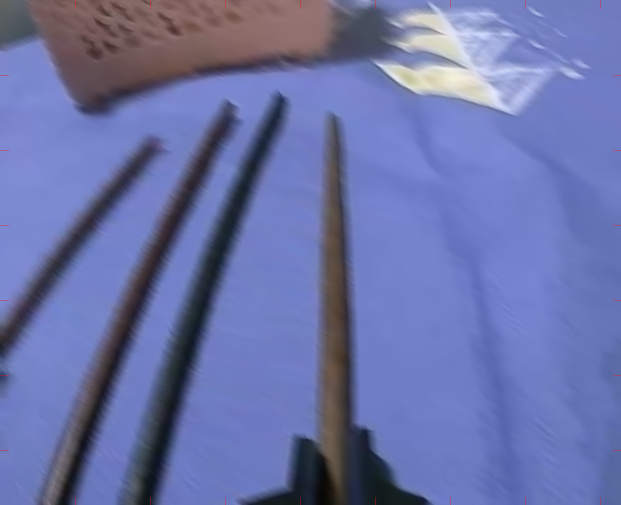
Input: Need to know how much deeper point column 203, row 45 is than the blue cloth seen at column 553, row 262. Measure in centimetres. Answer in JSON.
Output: {"value_cm": 12.6}
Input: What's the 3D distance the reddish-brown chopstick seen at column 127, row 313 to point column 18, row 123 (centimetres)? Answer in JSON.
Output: {"value_cm": 20.8}
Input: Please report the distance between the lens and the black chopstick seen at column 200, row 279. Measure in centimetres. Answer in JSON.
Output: {"value_cm": 17.5}
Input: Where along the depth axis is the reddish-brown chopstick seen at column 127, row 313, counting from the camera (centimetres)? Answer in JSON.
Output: {"value_cm": 17.0}
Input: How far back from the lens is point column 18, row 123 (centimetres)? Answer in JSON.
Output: {"value_cm": 30.4}
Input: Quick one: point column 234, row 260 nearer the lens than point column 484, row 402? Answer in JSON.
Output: {"value": false}
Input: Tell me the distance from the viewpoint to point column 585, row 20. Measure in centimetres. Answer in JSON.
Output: {"value_cm": 28.9}
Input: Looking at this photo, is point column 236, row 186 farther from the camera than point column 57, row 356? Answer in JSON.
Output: {"value": true}
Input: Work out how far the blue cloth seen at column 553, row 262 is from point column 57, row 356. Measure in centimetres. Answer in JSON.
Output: {"value_cm": 15.7}
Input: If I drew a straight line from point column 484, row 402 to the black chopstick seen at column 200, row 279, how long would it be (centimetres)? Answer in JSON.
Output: {"value_cm": 9.6}
